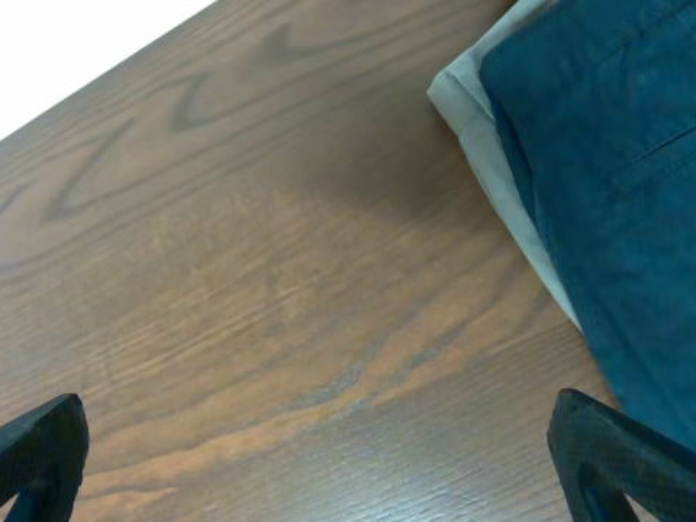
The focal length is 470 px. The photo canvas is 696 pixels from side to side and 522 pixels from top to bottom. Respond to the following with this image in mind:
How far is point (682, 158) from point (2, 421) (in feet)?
1.564

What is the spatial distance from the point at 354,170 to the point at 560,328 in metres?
0.159

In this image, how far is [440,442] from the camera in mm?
269

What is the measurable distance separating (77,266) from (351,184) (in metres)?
0.229

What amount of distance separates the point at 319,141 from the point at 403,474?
0.728 feet

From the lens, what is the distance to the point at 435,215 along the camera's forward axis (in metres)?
0.300

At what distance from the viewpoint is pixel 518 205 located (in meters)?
0.275

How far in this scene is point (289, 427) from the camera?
0.291 m

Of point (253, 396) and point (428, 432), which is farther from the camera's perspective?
point (253, 396)

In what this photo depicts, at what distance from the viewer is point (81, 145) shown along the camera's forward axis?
15.31 inches

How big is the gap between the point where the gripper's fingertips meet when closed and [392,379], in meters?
0.194

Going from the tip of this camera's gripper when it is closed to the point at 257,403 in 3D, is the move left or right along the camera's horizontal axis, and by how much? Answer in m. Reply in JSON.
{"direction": "left", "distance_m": 0.052}

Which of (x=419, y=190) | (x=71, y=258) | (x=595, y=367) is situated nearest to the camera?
(x=595, y=367)

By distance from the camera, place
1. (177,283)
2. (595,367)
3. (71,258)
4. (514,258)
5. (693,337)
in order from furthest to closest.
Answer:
(71,258) > (177,283) > (514,258) > (595,367) > (693,337)

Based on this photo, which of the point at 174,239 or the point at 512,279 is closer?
the point at 512,279

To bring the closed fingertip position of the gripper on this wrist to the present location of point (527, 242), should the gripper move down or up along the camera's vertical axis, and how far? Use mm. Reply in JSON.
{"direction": "up", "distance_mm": 45}

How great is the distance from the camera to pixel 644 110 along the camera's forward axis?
0.245 meters

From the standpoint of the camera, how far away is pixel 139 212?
358 millimetres

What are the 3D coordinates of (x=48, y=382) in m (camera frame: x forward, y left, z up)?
(0.342, 0.229, -0.093)

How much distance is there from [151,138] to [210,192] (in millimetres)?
80

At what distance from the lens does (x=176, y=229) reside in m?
0.346

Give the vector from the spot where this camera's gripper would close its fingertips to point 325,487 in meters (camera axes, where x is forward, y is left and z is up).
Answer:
(0.182, 0.007, -0.100)

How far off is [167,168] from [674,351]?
342 millimetres

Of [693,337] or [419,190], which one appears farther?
[419,190]

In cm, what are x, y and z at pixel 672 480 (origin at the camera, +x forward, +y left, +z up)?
(6.5, -4.3, -2.9)

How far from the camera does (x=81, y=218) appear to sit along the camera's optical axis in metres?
0.371

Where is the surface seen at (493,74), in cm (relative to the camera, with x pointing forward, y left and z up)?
(26.5, -8.0, 10.3)
